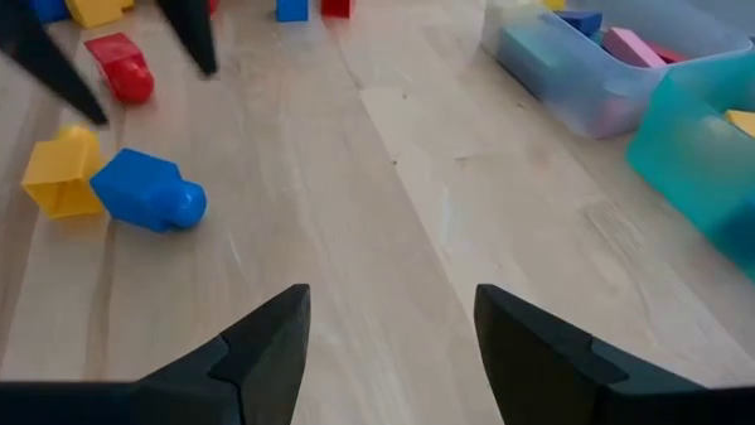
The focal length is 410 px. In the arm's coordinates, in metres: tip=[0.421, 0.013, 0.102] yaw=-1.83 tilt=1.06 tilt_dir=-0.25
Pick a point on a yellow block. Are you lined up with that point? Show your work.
Yellow block: pixel (66, 170)
Where the gripper would land, going straight down: (380, 416)
Error right in the image ≈ -0.180 m
Error up in the image ≈ 0.120 m
Image right, in the arm's axes = (cos(yaw), sin(yaw)) = (cos(-1.83), sin(-1.83)) = (-0.256, -0.967)
Image up, in the arm's axes = (-sin(yaw), cos(yaw)) = (0.967, -0.256)
Move = error right × image right + error up × image up = -0.180 × (-0.256, -0.967) + 0.120 × (0.967, -0.256) = (0.162, 0.143) m
New position = tip + move = (0.421, 0.013) + (0.162, 0.143) = (0.583, 0.156) m
Length of the move = √(0.162² + 0.143²) = 0.216 m
Lined up (within 0.02 m)? 0.216 ≥ 0.02, so no
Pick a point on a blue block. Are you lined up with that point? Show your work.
Blue block: pixel (148, 193)
Where the gripper would land, going straight down: (380, 416)
Error right in the image ≈ -0.130 m
Error up in the image ≈ 0.108 m
Image right, in the arm's axes = (cos(yaw), sin(yaw)) = (cos(-1.83), sin(-1.83)) = (-0.256, -0.967)
Image up, in the arm's axes = (-sin(yaw), cos(yaw)) = (0.967, -0.256)
Move = error right × image right + error up × image up = -0.130 × (-0.256, -0.967) + 0.108 × (0.967, -0.256) = (0.138, 0.098) m
New position = tip + move = (0.421, 0.013) + (0.138, 0.098) = (0.559, 0.111) m
Length of the move = √(0.138² + 0.098²) = 0.169 m
Lined up (within 0.02 m)? 0.169 ≥ 0.02, so no
